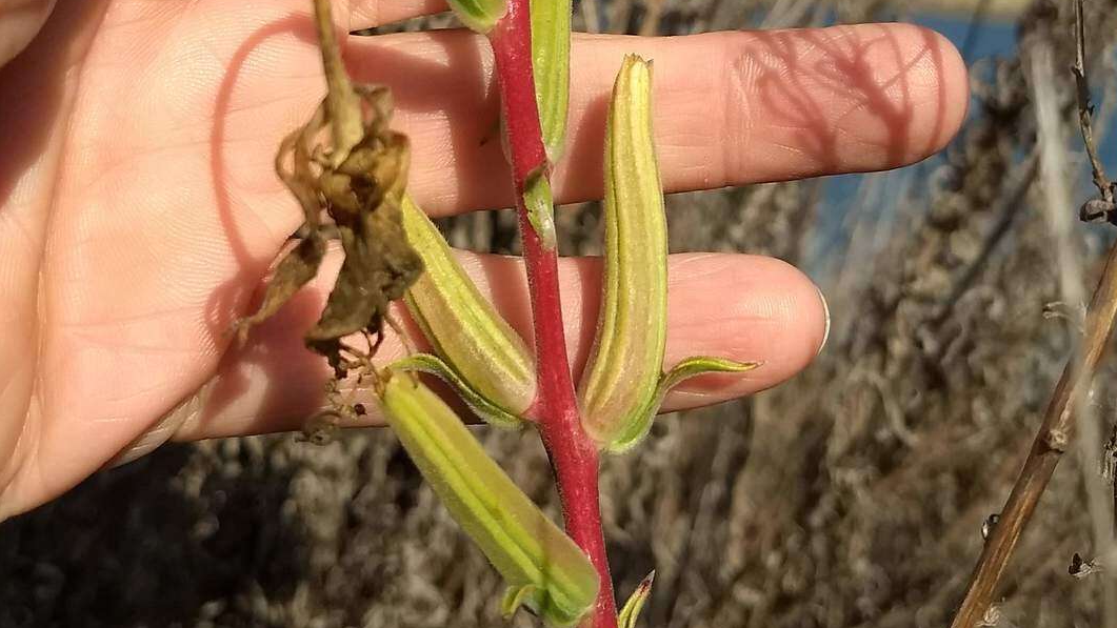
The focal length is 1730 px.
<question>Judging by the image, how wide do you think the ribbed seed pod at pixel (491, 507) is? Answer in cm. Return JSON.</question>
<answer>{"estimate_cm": 0.7}</answer>
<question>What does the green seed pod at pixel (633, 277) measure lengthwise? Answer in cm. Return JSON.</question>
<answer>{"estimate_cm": 4.3}</answer>
